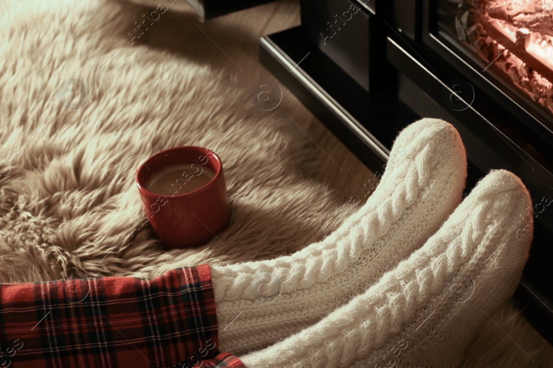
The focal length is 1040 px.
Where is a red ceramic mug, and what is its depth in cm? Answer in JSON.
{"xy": [181, 202], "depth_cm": 107.9}
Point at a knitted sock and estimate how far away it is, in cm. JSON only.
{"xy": [402, 315], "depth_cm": 97.7}
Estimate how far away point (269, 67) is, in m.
1.44
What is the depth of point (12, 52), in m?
1.33
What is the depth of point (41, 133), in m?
1.23
